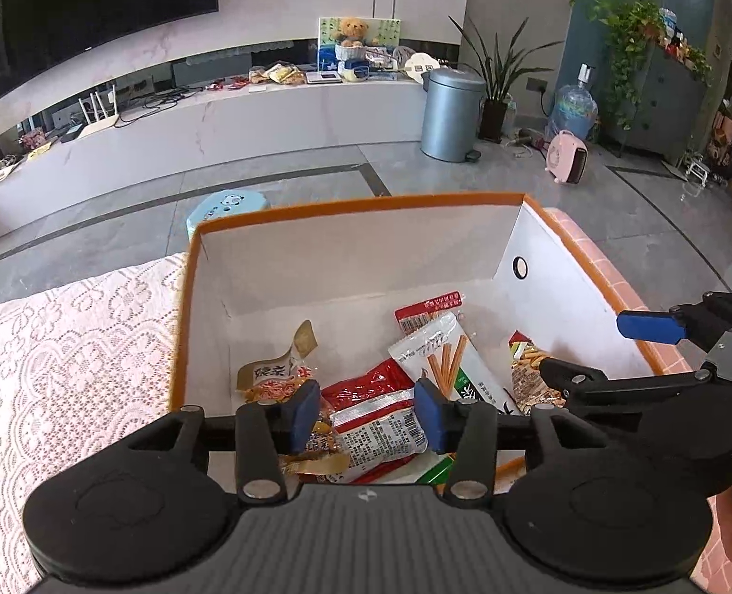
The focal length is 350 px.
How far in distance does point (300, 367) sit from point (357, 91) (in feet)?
4.616

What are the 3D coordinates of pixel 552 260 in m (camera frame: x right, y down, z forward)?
(0.164, -0.033, 0.278)

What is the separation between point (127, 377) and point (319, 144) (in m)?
1.413

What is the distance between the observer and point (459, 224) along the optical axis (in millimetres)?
306

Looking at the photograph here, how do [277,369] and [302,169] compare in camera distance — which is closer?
[277,369]

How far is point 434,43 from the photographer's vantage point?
1434 millimetres

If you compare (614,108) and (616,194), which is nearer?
(616,194)

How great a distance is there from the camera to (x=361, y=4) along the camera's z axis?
47.27 inches

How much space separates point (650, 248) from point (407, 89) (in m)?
1.287

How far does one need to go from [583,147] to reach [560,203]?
0.322m

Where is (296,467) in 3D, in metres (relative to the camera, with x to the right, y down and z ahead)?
(-0.048, 0.116, 0.218)

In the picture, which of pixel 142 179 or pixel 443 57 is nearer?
pixel 142 179

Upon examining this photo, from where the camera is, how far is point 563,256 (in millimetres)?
262

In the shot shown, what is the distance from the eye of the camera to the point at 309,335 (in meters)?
0.257

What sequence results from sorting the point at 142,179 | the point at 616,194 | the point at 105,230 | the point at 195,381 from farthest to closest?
1. the point at 616,194
2. the point at 142,179
3. the point at 105,230
4. the point at 195,381

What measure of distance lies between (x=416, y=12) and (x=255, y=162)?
1084 millimetres

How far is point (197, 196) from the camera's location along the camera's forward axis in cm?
121.7

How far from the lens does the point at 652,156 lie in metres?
2.081

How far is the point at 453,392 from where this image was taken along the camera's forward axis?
256mm

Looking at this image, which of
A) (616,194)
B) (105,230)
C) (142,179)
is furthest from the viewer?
(616,194)

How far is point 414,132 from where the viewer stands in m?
1.526

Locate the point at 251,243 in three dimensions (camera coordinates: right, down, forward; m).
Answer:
(-0.091, -0.043, 0.268)

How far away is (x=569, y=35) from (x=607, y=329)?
230.0 centimetres
